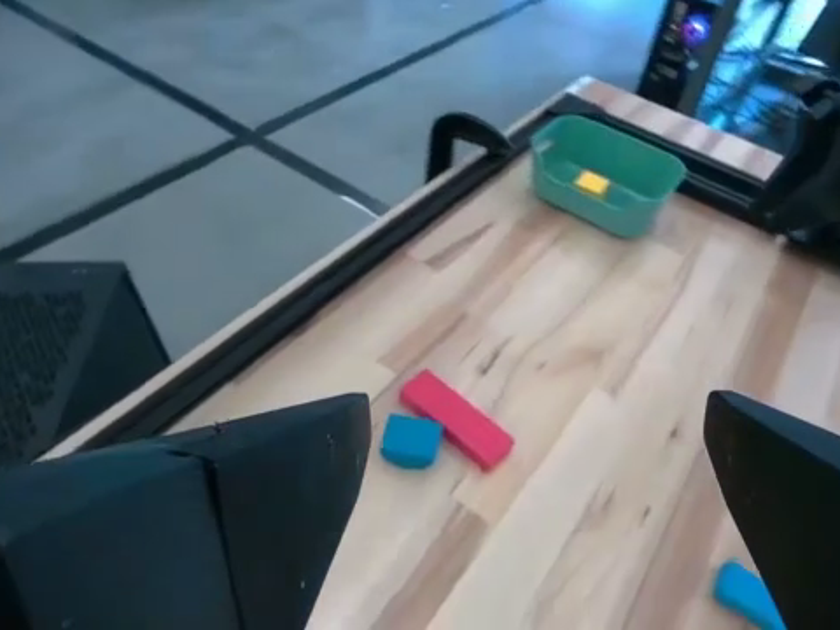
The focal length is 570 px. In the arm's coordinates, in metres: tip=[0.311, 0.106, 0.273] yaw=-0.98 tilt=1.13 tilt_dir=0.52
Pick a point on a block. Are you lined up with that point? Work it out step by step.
Block: at (429, 396)
Where the gripper would land if lowered straight down: below the picture
Gap right in the picture ≈ -0.018 m
Gap up in the picture ≈ 0.196 m
Picture right, in the arm's axes = (cos(yaw), sin(yaw)) = (cos(-0.98), sin(-0.98)) = (0.557, -0.830)
Picture up, in the arm's axes = (-sin(yaw), cos(yaw)) = (0.830, 0.557)
Move = gap right × picture right + gap up × picture up = -0.018 × (0.557, -0.830) + 0.196 × (0.830, 0.557) = (0.153, 0.124) m
Goal = tip + move = (0.311, 0.106) + (0.153, 0.124) = (0.464, 0.230) m
Length of the move = √(0.153² + 0.124²) = 0.197 m
Lined up (within 0.02 m)? 0.197 ≥ 0.02, so no
